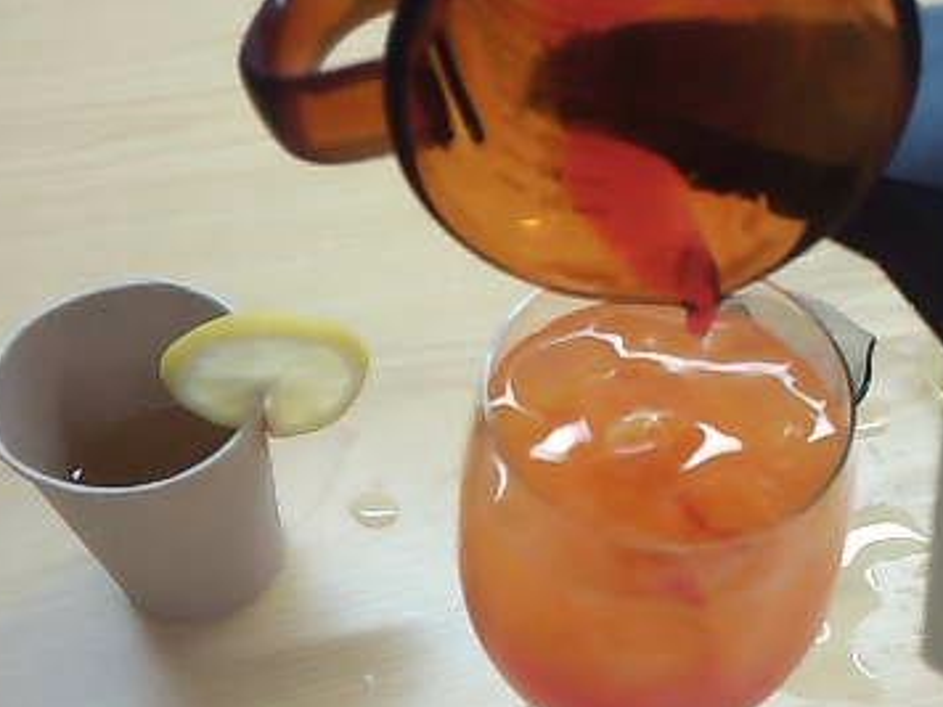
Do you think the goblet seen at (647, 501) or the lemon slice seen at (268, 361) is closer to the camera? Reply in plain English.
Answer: The goblet seen at (647, 501) and the lemon slice seen at (268, 361) differ in depth, and the closer of them is the goblet.
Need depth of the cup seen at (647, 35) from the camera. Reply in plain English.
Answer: The z-distance from the camera to the cup seen at (647, 35) is 14.4 centimetres.
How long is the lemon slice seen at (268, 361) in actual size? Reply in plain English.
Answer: Lengthwise, the lemon slice seen at (268, 361) comes in at around 5.4 centimetres.
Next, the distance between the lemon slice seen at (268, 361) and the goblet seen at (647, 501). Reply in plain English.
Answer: A string stretched from the lemon slice seen at (268, 361) to the goblet seen at (647, 501) would measure 15.9 centimetres.
